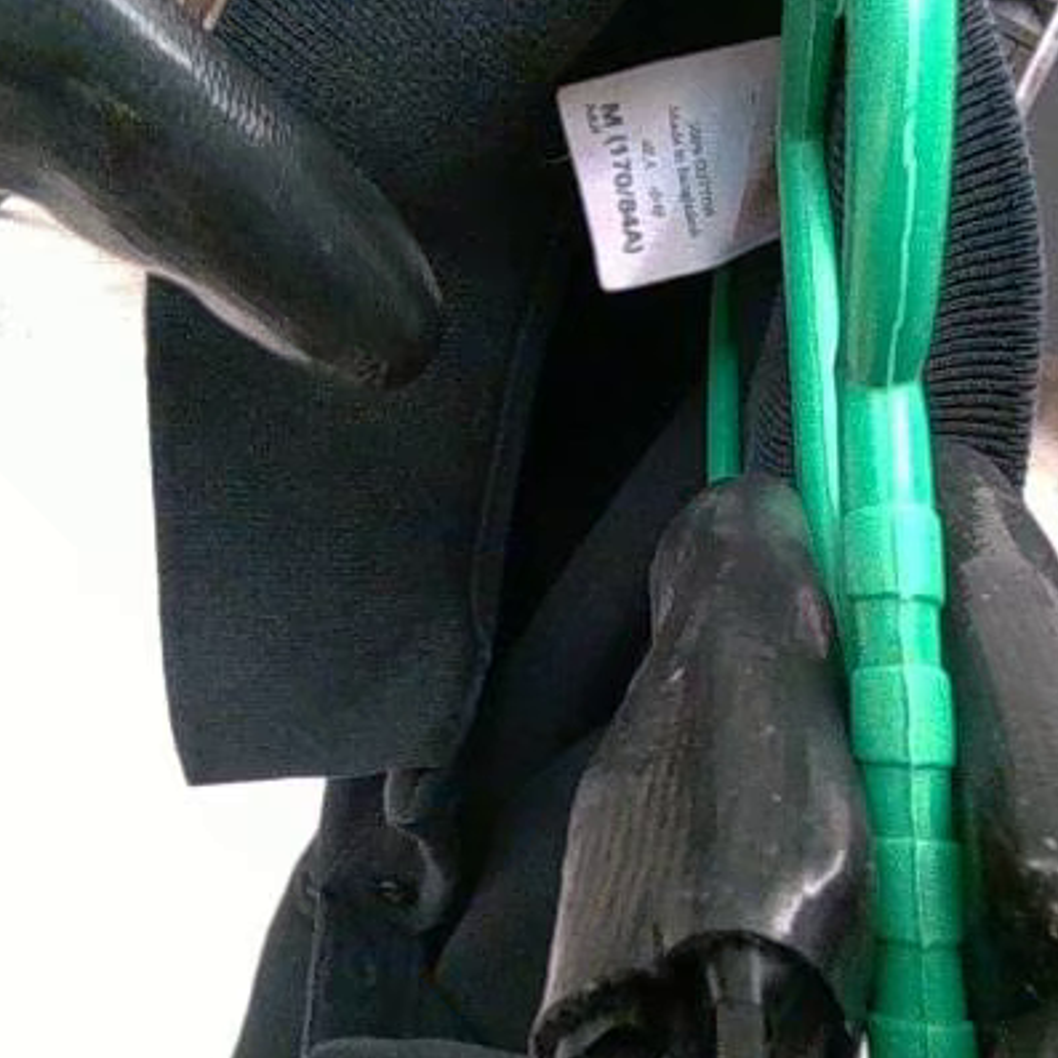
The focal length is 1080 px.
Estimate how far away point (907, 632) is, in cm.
6.7
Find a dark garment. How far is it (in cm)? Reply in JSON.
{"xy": [358, 513], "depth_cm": 15.6}
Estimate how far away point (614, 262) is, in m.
0.13
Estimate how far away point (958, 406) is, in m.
0.12
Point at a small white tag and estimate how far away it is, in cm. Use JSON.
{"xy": [670, 163], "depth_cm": 12.4}
